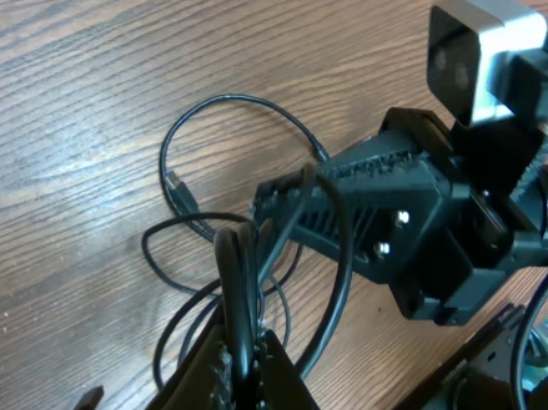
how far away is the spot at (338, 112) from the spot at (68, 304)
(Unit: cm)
About 31.3 centimetres
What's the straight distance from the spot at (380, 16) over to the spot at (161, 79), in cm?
About 27.2 centimetres
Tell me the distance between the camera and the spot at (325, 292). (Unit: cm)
About 41.1 centimetres
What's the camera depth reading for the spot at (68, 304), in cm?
About 30.0 centimetres
